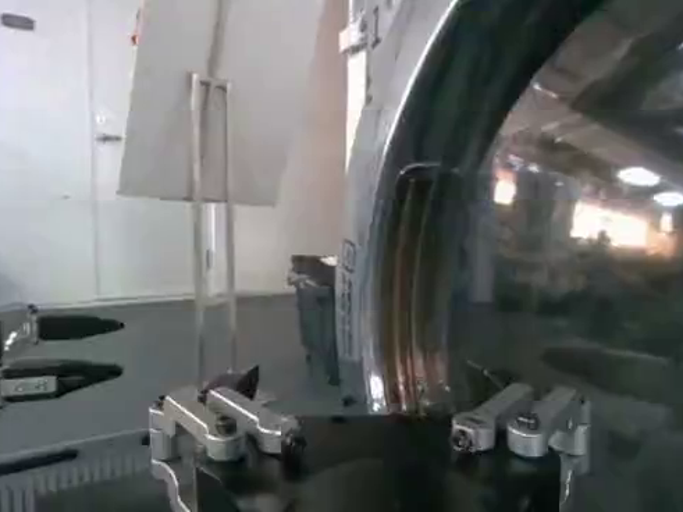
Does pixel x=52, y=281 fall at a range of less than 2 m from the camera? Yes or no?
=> no
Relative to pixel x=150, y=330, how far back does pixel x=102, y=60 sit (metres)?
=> 0.46
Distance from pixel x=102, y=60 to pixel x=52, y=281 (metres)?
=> 1.46
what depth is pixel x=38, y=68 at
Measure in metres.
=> 2.82
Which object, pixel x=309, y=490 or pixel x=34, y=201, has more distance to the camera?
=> pixel x=34, y=201
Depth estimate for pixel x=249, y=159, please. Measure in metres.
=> 1.60
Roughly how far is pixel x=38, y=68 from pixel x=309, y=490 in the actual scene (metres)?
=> 3.49
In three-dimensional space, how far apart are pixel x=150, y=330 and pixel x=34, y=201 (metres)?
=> 1.21
